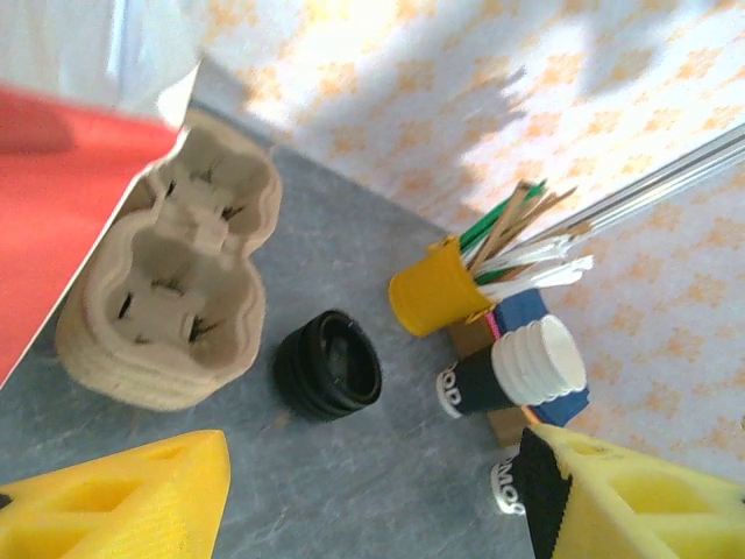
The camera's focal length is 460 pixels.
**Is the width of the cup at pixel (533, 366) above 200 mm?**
No

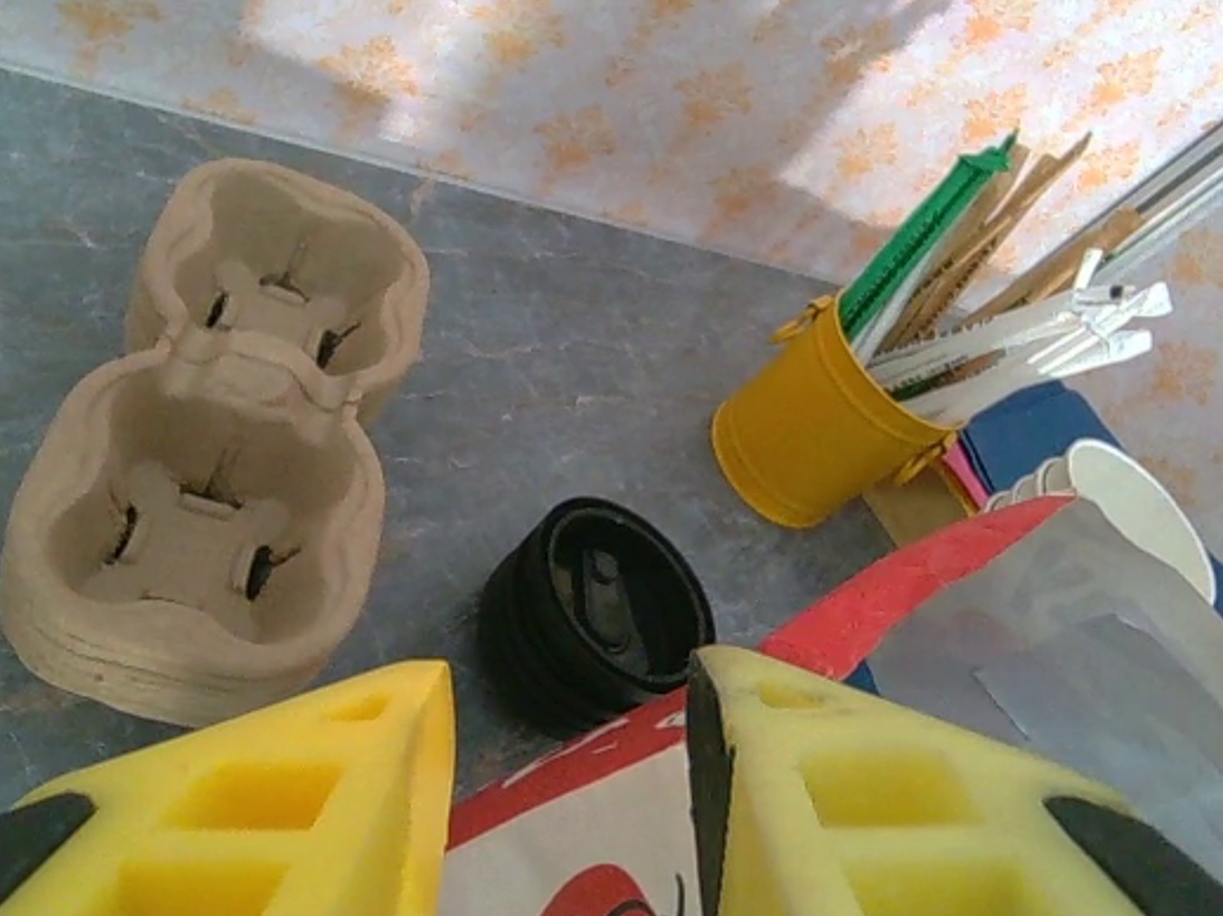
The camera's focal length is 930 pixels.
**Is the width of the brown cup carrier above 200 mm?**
No

